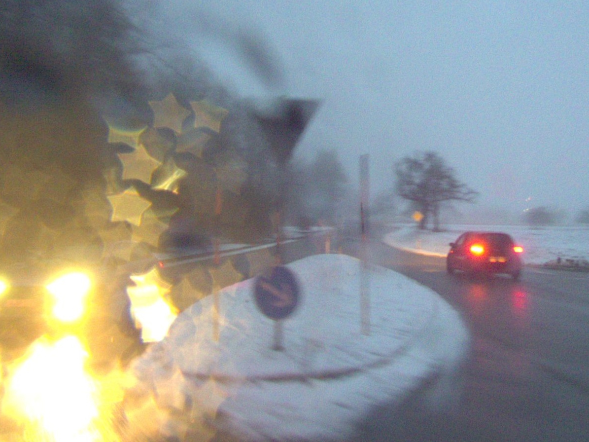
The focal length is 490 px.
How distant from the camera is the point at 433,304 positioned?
9.10m

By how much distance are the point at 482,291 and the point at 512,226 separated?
241 cm

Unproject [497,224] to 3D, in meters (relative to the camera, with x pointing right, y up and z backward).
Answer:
(5.80, -0.10, -13.48)

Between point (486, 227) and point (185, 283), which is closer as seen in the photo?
point (486, 227)

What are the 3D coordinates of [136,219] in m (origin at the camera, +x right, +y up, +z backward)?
(-10.05, 0.06, -33.34)

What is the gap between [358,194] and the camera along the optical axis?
622cm

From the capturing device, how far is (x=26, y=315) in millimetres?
8578

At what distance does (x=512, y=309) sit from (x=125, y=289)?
7514 mm

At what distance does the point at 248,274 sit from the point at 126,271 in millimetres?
5485

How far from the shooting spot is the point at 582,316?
828cm

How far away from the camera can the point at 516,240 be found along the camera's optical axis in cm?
1326

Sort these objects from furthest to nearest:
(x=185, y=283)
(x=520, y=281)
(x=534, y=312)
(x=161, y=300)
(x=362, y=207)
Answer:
(x=185, y=283)
(x=520, y=281)
(x=161, y=300)
(x=534, y=312)
(x=362, y=207)

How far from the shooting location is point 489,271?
13197 millimetres

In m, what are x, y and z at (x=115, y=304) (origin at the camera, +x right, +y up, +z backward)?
(-3.31, -1.52, -9.71)

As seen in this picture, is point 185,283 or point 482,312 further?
point 185,283

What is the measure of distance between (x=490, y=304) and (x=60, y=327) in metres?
8.00

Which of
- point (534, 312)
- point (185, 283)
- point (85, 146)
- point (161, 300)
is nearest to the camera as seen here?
point (534, 312)

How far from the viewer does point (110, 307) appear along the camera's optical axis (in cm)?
945

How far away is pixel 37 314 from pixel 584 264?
19.0 m

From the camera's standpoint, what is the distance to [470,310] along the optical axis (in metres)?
9.35

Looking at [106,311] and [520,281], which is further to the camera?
[520,281]

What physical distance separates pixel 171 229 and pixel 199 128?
11.1 meters

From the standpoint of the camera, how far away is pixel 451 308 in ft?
30.6
